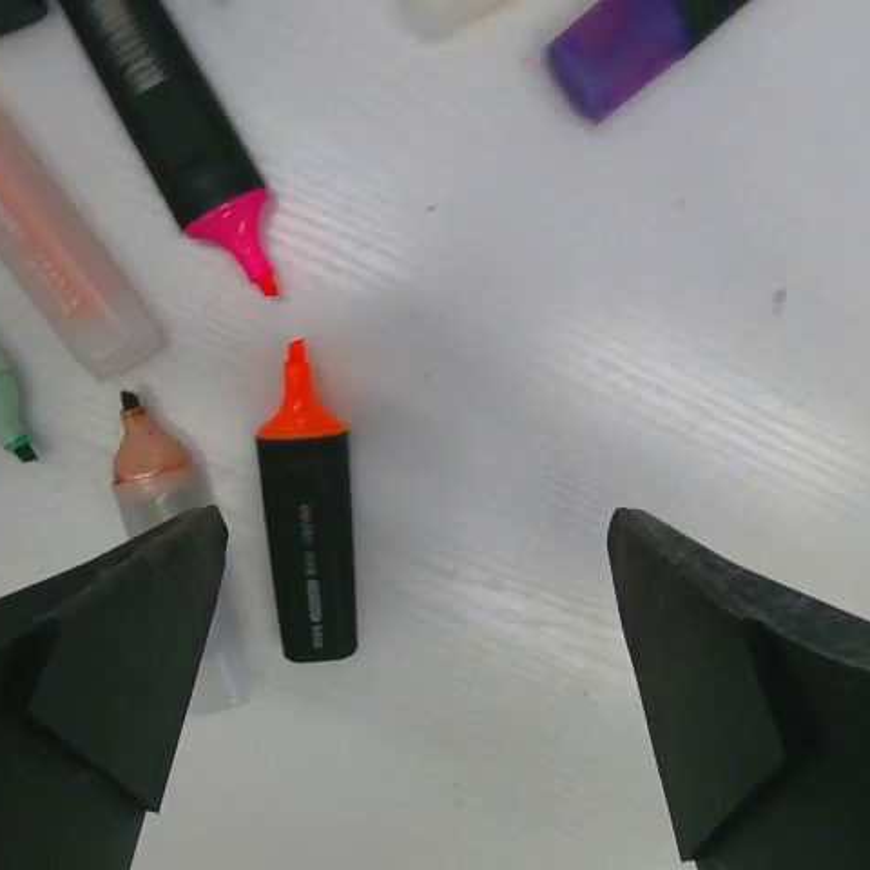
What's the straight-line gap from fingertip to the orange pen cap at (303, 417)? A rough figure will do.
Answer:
7 cm
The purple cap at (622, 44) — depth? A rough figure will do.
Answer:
19 cm
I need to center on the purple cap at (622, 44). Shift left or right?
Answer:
right
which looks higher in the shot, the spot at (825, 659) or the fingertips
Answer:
the fingertips
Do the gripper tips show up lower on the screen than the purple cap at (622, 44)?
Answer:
yes
